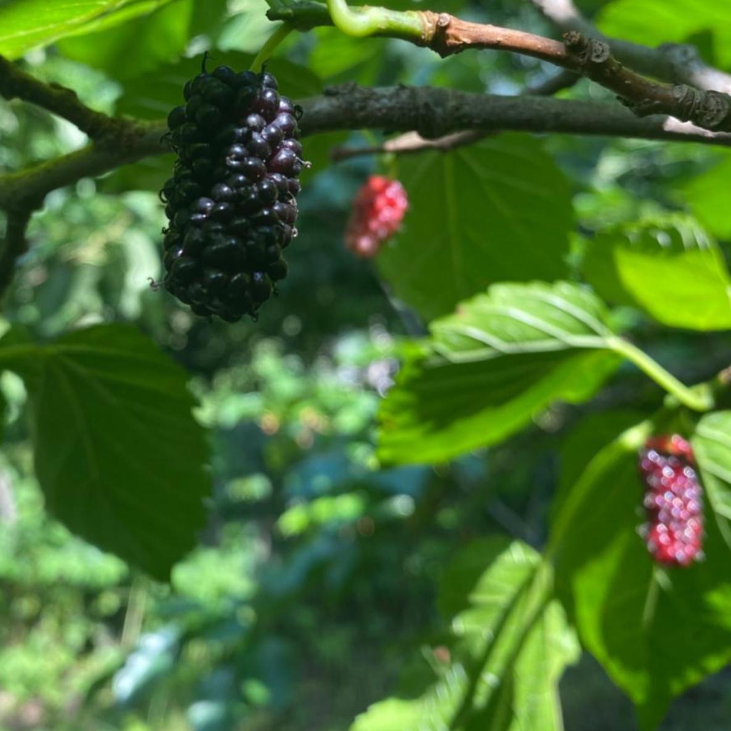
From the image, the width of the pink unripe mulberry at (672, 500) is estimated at 0.9 centimeters.
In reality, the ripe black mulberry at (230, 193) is 1.5 centimeters wide.
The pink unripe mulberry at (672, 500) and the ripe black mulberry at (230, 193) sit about 10.3 centimeters from each other.
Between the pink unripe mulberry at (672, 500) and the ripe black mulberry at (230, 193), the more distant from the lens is the pink unripe mulberry.
